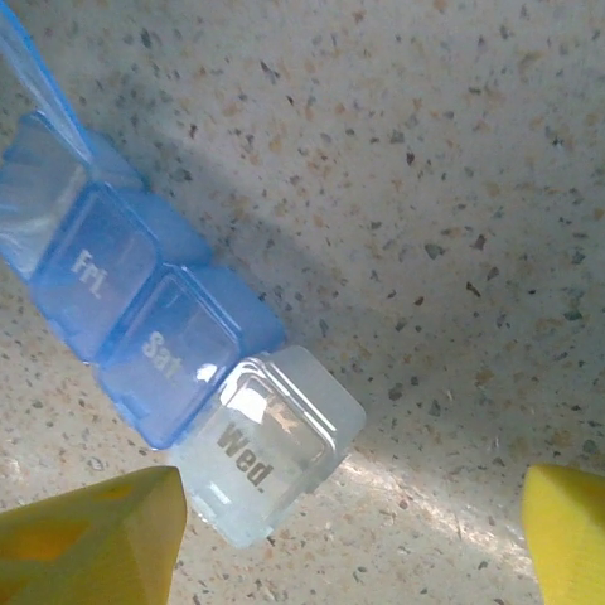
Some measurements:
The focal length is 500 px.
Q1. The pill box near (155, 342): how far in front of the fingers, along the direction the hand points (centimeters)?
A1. About 3.0 centimeters

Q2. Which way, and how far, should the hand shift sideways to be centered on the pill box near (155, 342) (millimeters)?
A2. Left by 45 millimeters

